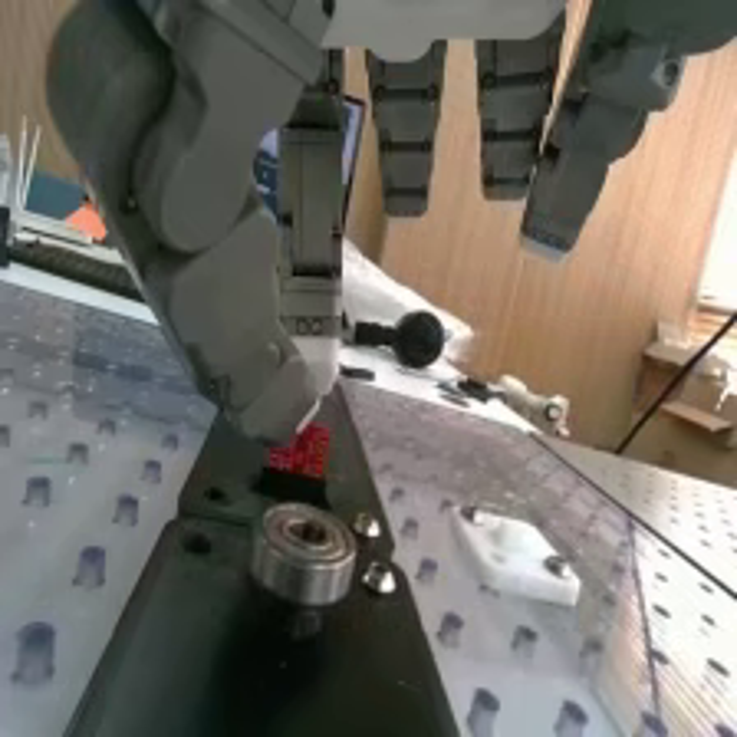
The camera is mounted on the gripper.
* **the red pcb board/the metal bearing closer to camera:** the metal bearing
* **object width the metal bearing:** 2.1 cm
* **the metal bearing–the red pcb board distance:** 5.9 cm
